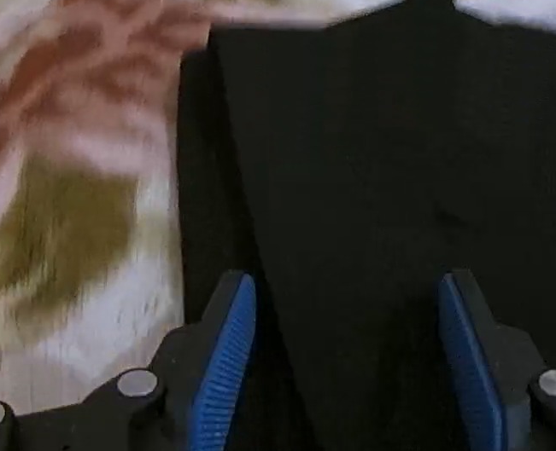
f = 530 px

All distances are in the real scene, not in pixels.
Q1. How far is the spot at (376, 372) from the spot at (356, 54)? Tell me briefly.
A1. Around 0.121 m.

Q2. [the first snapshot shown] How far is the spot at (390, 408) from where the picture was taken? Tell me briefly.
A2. Its depth is about 0.116 m.

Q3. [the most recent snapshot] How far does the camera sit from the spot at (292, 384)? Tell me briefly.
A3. The camera is 0.122 m from the spot at (292, 384).

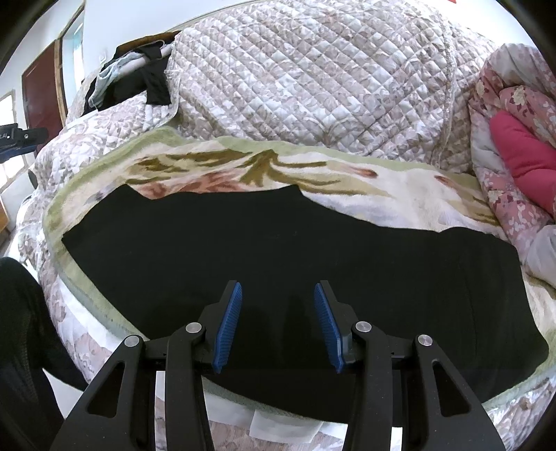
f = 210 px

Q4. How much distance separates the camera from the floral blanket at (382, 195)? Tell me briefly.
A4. It's 0.284 m away.

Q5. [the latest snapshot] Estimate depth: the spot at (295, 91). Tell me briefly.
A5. The spot at (295, 91) sits about 0.445 m away.

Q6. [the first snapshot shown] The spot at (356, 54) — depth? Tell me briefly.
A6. 0.189 m from the camera.

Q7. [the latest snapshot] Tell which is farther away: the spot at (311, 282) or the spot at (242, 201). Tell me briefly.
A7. The spot at (242, 201), I'd say.

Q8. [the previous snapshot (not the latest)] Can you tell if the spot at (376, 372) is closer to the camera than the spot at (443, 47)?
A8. yes

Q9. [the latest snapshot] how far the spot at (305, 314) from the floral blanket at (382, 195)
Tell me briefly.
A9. About 0.224 m.

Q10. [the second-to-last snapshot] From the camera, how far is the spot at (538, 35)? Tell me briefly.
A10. Somewhere near 0.208 m.

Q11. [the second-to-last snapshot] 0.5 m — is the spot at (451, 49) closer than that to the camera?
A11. yes

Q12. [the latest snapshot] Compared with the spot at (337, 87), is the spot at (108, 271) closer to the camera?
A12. yes

